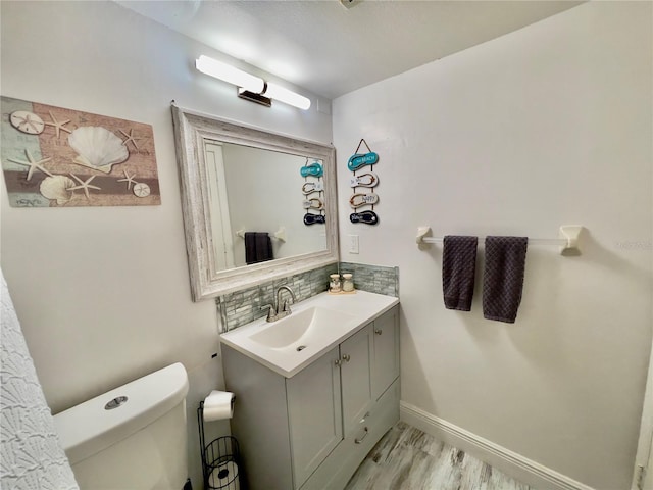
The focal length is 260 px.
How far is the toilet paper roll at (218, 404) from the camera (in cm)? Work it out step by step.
Edges: (202, 406), (233, 406)
True span ≈ 13.6 cm
Span in pixels = 233 − 202 = 31 px
Distance = focal length × true span / span in pixels = 260 × 13.6 / 31 = 114.1 cm
